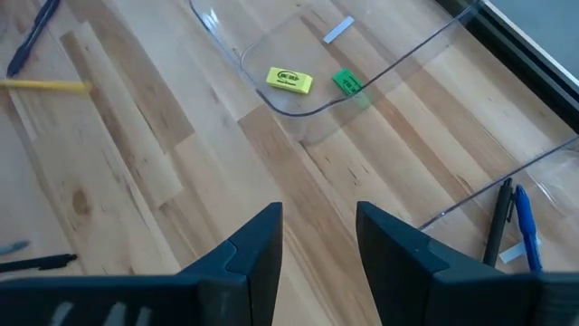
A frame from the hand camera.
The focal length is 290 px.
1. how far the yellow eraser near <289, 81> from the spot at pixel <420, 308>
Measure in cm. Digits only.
29.5
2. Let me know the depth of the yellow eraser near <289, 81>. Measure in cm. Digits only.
33.0
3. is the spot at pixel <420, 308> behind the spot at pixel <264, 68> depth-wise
no
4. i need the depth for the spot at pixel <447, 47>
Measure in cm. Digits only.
33.0
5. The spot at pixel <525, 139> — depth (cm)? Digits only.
29.9
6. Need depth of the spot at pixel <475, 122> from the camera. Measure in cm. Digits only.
30.8
